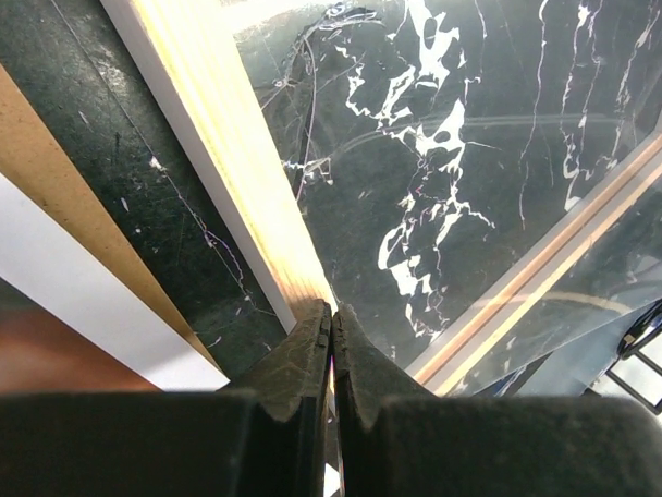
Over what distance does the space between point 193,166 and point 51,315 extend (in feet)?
0.162

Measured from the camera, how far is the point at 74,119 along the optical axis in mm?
99

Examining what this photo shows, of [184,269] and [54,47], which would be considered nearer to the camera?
[54,47]

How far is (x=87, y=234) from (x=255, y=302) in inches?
2.55

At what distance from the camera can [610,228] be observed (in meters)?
0.332

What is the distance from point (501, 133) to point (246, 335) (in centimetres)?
14.2

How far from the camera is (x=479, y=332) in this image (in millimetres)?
281

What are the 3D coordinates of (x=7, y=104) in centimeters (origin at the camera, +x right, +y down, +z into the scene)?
(-6.0, -2.7, 8.7)

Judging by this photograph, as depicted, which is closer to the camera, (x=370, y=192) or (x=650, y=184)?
(x=370, y=192)

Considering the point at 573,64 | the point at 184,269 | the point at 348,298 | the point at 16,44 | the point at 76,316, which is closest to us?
the point at 16,44

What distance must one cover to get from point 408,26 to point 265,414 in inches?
5.43

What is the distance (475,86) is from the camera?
182mm

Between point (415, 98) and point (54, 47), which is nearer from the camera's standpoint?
point (54, 47)

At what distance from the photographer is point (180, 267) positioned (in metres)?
0.135

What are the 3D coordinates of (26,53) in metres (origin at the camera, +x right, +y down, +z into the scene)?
(-0.057, -0.037, 0.089)

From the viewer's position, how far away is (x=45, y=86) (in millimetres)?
93

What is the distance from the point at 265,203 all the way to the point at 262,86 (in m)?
0.030

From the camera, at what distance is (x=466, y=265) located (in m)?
0.254

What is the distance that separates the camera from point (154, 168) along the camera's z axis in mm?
116

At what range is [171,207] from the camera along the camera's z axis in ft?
0.407

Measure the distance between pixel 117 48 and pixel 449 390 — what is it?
9.68 inches

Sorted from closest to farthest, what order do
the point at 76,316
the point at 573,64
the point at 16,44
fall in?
the point at 16,44, the point at 76,316, the point at 573,64

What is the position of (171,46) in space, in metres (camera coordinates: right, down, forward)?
(-0.033, -0.041, 0.096)
